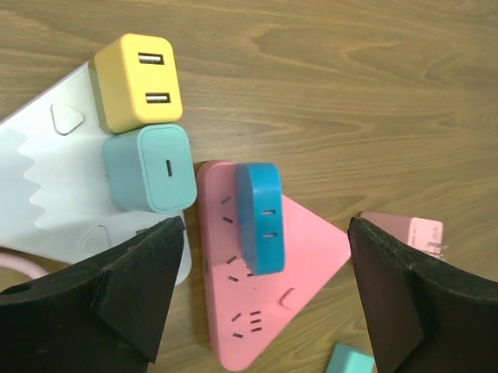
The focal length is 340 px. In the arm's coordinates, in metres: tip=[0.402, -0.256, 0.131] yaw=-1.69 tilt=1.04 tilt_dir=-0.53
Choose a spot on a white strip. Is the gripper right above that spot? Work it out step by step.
White strip: at (43, 190)
Spot straight below the gripper: (182, 212)
Error right in the picture: about -0.082 m
Error up in the picture: about 0.015 m
Picture right, in the arm's axes = (cos(yaw), sin(yaw)) = (cos(-1.69), sin(-1.69)) = (-0.119, -0.993)
Picture up, in the arm's axes = (-sin(yaw), cos(yaw)) = (0.993, -0.119)
Move = error right * picture right + error up * picture up = -0.082 * (-0.119, -0.993) + 0.015 * (0.993, -0.119) = (0.025, 0.080) m
New position = tip + move = (0.402, -0.256) + (0.025, 0.080) = (0.427, -0.176) m
Length of the move = sqrt(0.025^2 + 0.080^2) = 0.084 m
Lined up (within 0.02 m)? 0.084 >= 0.02, so no
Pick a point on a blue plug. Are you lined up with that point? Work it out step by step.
Blue plug: at (260, 215)
Spot straight below the gripper: (182, 212)
Error right in the picture: about 0.013 m
Error up in the picture: about 0.001 m
Picture right, in the arm's axes = (cos(yaw), sin(yaw)) = (cos(-1.69), sin(-1.69)) = (-0.119, -0.993)
Picture up, in the arm's axes = (-sin(yaw), cos(yaw)) = (0.993, -0.119)
Move = error right * picture right + error up * picture up = 0.013 * (-0.119, -0.993) + 0.001 * (0.993, -0.119) = (-0.001, -0.013) m
New position = tip + move = (0.402, -0.256) + (-0.001, -0.013) = (0.401, -0.269) m
Length of the move = sqrt((-0.001)^2 + (-0.013)^2) = 0.013 m
Lined up (within 0.02 m)? 0.013 < 0.02, so yes
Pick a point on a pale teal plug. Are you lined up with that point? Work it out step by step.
Pale teal plug: at (150, 169)
Spot straight below the gripper: (182, 212)
Error right in the picture: about -0.041 m
Error up in the picture: about 0.024 m
Picture right, in the arm's axes = (cos(yaw), sin(yaw)) = (cos(-1.69), sin(-1.69)) = (-0.119, -0.993)
Picture up, in the arm's axes = (-sin(yaw), cos(yaw)) = (0.993, -0.119)
Move = error right * picture right + error up * picture up = -0.041 * (-0.119, -0.993) + 0.024 * (0.993, -0.119) = (0.029, 0.038) m
New position = tip + move = (0.402, -0.256) + (0.029, 0.038) = (0.431, -0.218) m
Length of the move = sqrt(0.029^2 + 0.038^2) = 0.048 m
Lined up (within 0.02 m)? 0.048 >= 0.02, so no
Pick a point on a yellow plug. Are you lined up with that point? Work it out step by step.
Yellow plug: at (139, 80)
Spot straight below the gripper: (182, 212)
Error right in the picture: about -0.047 m
Error up in the picture: about 0.064 m
Picture right, in the arm's axes = (cos(yaw), sin(yaw)) = (cos(-1.69), sin(-1.69)) = (-0.119, -0.993)
Picture up, in the arm's axes = (-sin(yaw), cos(yaw)) = (0.993, -0.119)
Move = error right * picture right + error up * picture up = -0.047 * (-0.119, -0.993) + 0.064 * (0.993, -0.119) = (0.069, 0.039) m
New position = tip + move = (0.402, -0.256) + (0.069, 0.039) = (0.471, -0.217) m
Length of the move = sqrt(0.069^2 + 0.039^2) = 0.079 m
Lined up (within 0.02 m)? 0.079 >= 0.02, so no
